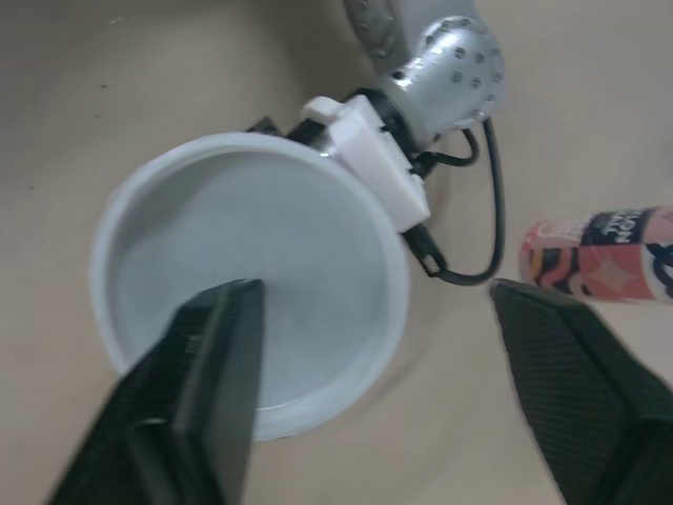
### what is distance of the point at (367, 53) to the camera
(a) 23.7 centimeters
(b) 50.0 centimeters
a

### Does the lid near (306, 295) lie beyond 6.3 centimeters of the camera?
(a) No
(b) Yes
b

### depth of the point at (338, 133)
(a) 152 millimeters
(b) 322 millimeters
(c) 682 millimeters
a

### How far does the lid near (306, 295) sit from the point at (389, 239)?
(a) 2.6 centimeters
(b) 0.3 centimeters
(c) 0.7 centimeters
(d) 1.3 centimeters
a

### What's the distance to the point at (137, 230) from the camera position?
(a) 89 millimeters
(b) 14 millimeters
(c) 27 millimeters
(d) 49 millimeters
a

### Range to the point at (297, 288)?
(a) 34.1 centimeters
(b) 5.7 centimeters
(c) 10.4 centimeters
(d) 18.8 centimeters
c

